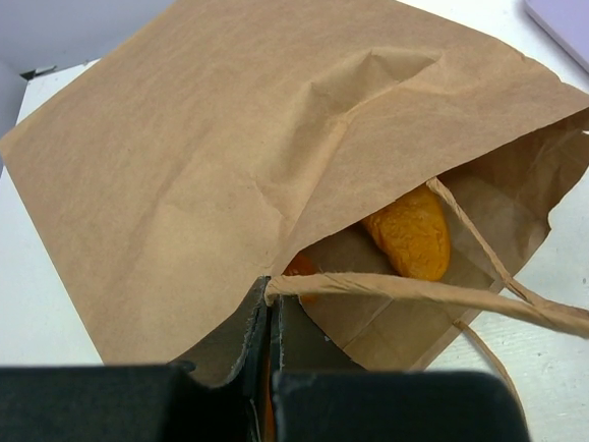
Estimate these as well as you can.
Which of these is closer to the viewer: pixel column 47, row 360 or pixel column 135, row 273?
pixel column 135, row 273
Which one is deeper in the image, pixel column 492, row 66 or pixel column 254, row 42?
pixel column 254, row 42
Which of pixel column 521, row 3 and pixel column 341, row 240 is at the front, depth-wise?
pixel column 341, row 240
